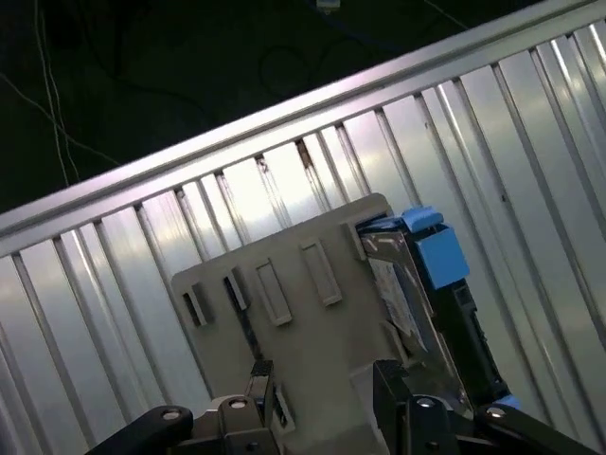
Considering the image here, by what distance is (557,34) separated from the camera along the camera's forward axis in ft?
1.15

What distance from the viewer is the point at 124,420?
1.103 feet

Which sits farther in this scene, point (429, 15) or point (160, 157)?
point (429, 15)

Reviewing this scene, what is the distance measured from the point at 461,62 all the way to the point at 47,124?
125.7 cm

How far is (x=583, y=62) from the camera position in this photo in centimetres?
35.4

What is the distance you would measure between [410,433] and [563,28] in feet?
1.36

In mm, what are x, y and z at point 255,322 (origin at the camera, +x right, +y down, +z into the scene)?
(-40, 81, 334)

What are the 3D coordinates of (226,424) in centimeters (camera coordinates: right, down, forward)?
(-2.0, 5.3, 10.2)

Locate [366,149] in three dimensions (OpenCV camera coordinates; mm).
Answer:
(61, -76, 347)

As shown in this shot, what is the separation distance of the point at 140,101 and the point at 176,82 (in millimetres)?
127

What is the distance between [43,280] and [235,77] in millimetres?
976

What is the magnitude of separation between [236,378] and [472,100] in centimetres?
33.4

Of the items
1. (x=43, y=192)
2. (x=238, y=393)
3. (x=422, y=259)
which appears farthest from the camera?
(x=43, y=192)

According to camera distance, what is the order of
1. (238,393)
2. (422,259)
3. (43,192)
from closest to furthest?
1. (422,259)
2. (238,393)
3. (43,192)

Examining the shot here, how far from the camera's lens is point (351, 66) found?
1169mm

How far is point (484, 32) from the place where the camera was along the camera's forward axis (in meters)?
0.35

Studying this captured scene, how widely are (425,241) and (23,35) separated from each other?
1.48 m

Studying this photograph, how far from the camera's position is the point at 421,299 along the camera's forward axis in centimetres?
19.9

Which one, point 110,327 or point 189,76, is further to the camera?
point 189,76

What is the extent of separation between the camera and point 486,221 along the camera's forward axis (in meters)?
0.35

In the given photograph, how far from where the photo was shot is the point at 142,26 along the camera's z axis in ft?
3.80

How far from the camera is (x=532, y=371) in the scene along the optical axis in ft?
1.14
